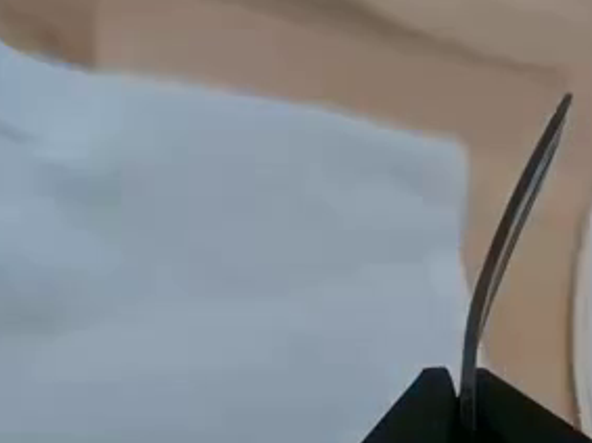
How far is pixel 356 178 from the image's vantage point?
17.2 centimetres

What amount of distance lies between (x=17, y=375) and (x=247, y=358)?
4.3cm

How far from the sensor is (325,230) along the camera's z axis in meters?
0.17

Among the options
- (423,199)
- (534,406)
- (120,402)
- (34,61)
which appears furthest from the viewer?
(423,199)

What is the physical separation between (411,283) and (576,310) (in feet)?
0.22

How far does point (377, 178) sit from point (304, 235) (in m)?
0.03

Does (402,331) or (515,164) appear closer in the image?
(402,331)

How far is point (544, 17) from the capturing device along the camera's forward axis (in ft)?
0.92

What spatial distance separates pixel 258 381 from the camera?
143 millimetres

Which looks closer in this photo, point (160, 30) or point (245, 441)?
point (245, 441)

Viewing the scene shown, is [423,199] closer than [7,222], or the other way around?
[7,222]

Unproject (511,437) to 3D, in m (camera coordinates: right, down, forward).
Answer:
(0.024, 0.025, 0.073)

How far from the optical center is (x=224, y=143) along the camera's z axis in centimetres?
16.3

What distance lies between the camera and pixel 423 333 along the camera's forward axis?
0.536ft

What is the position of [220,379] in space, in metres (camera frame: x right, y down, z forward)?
(-0.015, 0.032, 0.140)

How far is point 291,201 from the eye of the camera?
165 mm

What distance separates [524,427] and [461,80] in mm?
179

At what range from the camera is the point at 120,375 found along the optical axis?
0.436ft

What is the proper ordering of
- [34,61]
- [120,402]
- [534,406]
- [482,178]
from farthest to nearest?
[482,178]
[34,61]
[120,402]
[534,406]

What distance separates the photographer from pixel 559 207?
0.23 metres

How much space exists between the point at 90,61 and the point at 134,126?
30 millimetres

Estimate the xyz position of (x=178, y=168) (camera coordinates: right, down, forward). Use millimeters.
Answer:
(-25, -11, 157)

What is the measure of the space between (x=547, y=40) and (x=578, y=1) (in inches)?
1.82
